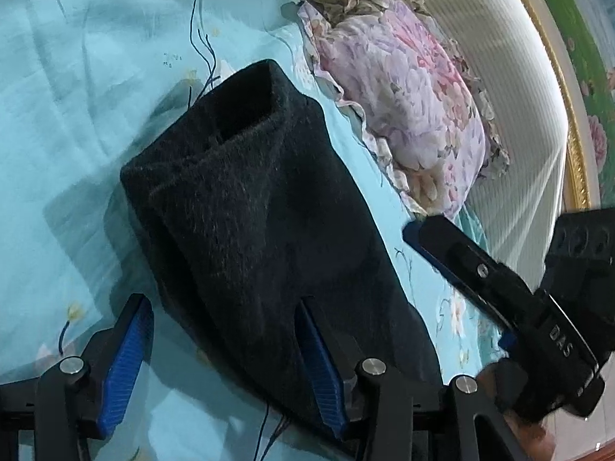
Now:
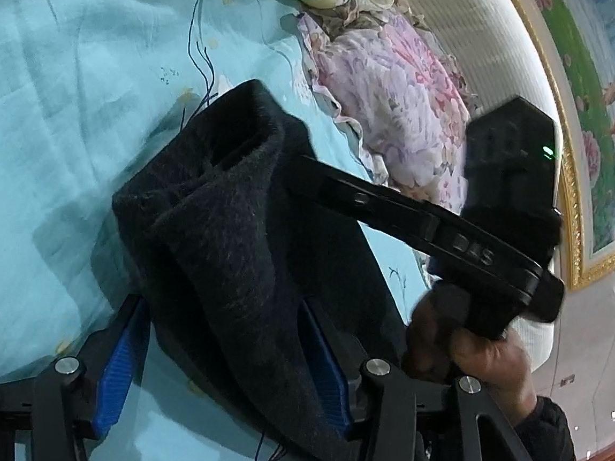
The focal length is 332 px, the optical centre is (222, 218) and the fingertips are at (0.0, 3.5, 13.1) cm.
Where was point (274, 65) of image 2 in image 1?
[274, 51]
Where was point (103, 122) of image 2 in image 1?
[109, 103]
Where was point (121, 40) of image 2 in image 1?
[126, 29]
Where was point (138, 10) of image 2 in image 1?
[141, 2]
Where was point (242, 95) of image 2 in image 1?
[252, 75]
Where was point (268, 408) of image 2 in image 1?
[270, 383]
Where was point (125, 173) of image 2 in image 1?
[133, 148]
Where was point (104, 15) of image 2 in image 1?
[109, 7]
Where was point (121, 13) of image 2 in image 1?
[125, 4]
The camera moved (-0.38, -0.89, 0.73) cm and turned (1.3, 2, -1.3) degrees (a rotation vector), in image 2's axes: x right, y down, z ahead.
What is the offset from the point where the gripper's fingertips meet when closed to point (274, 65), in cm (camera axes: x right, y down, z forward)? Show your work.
In image 1: (274, 51)
Lens distortion: too large to triangulate
Depth ≈ 26.0 cm
Right of the camera ≈ 4.4 cm
Down from the camera ≈ -13.1 cm
From the fingertips = (right, down, depth) - fingertips = (4.4, -13.1, 26.0) - (0.0, 3.5, 13.1) = (4.4, -16.6, 12.9) cm
Would the fingertips close on that exact spot? no
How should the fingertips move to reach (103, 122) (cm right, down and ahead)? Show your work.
In image 1: (109, 103)
Lens distortion: too large to triangulate
Depth ≈ 11.8 cm
Right of the camera ≈ -4.6 cm
Down from the camera ≈ -3.7 cm
From the fingertips = (right, down, depth) - fingertips = (-4.6, -3.7, 11.8) - (0.0, 3.5, 13.1) = (-4.6, -7.2, -1.3) cm
Would the fingertips close on that exact spot? no
